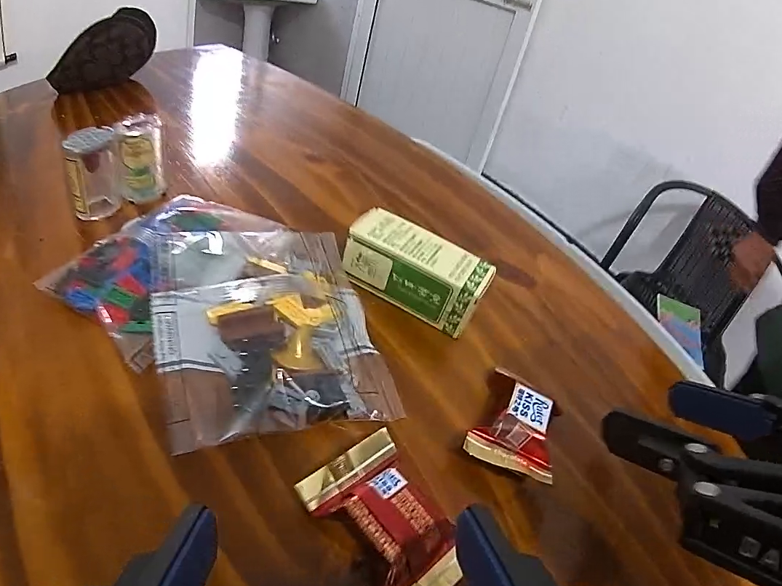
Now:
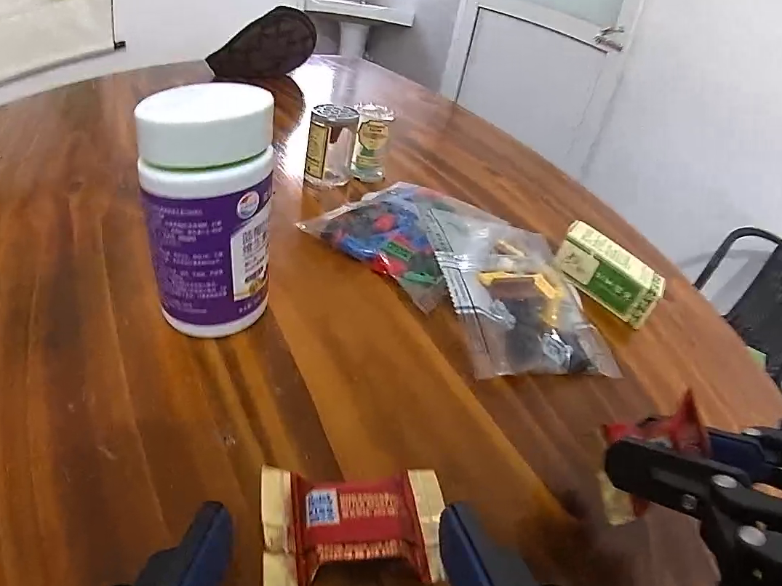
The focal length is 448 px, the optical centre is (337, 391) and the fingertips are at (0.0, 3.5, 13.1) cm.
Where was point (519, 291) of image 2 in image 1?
[257, 326]
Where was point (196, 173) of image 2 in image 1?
out of view
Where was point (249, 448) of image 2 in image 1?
out of view
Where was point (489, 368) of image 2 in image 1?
[188, 440]
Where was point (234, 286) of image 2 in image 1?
out of view
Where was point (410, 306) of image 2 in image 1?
[124, 365]
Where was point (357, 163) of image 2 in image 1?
[129, 185]
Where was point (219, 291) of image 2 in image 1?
out of view
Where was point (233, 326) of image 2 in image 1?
out of view
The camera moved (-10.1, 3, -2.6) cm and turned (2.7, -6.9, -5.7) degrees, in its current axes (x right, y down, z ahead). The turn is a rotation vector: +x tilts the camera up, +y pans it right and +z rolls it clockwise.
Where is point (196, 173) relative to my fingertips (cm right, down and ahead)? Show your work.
Same point in image 1: out of view, so can't triangulate
Depth by eye ≈ 12.4 cm
Right of the camera ≈ -4.4 cm
Down from the camera ≈ -6.9 cm
Offset = (right, down, depth) - fingertips = (-4.4, -6.9, 12.4) - (0.0, 3.5, 13.1) = (-4.4, -10.4, -0.7) cm
If I closed now, would that point be between the fingertips? no
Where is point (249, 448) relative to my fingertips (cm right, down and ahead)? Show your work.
Same point in image 1: out of view, so can't triangulate
Depth by eye ≈ 15.5 cm
Right of the camera = (x - centre x) × depth / focal length = (249 - 337) × 15.5 / 448 = -3.0 cm
Down from the camera = (y - centre y) × depth / focal length = (448 - 391) × 15.5 / 448 = 2.0 cm
Offset = (right, down, depth) - fingertips = (-3.0, 2.0, 15.5) - (0.0, 3.5, 13.1) = (-3.0, -1.5, 2.4) cm
If I closed now, would that point be between the fingertips? no
